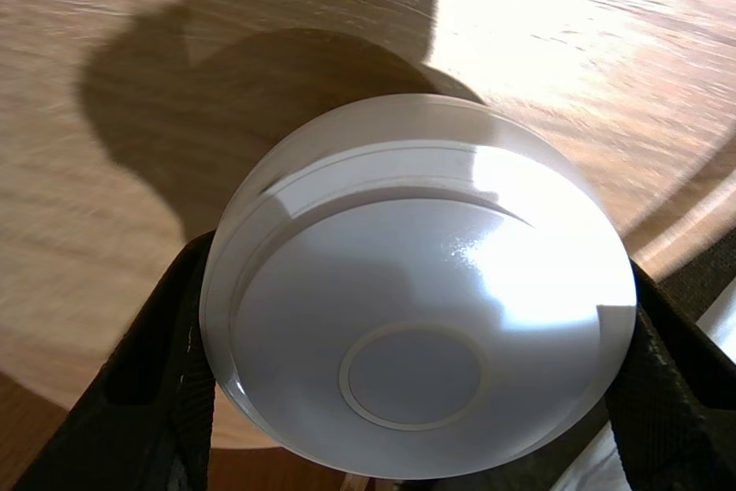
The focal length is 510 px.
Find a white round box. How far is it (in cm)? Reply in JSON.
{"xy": [419, 296], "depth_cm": 8.0}
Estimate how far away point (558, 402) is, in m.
0.091
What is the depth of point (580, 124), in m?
0.142
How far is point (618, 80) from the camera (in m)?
0.136
